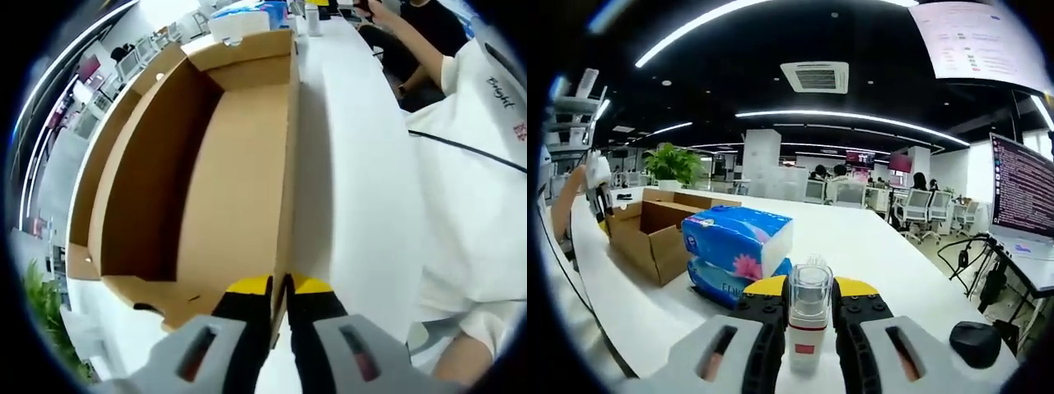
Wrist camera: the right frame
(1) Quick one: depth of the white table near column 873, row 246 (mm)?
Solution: approx. 475 millimeters
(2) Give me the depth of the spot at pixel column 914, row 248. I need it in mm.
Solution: approx. 460 millimeters
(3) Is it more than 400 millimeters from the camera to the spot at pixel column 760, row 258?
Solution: no
